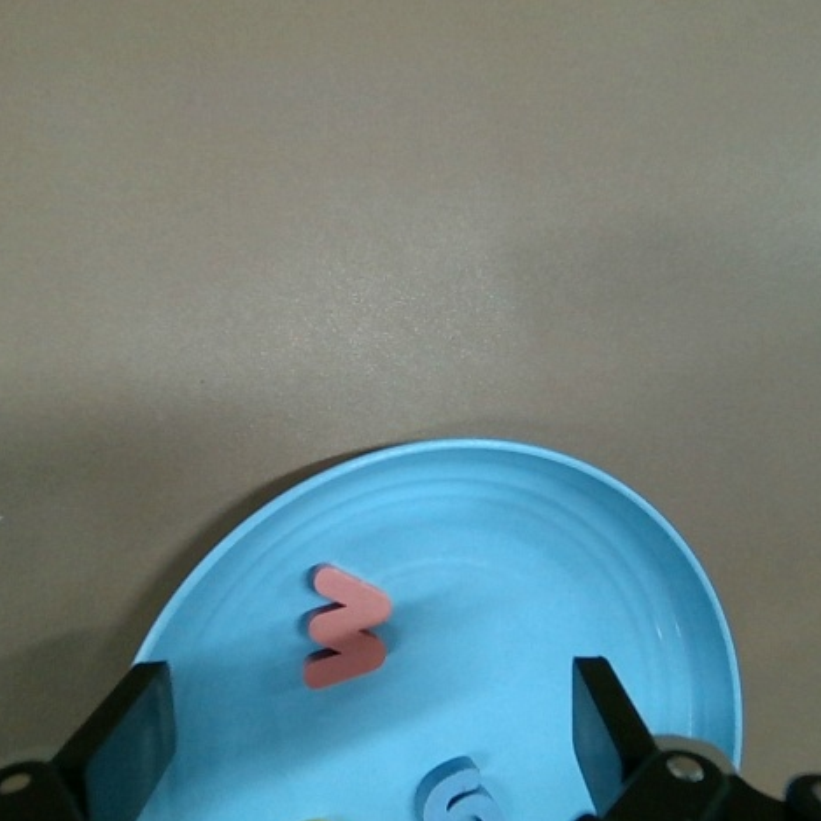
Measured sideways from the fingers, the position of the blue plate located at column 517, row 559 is 4.4 cm to the right.
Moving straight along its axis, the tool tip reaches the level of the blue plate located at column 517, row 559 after 5.8 cm.
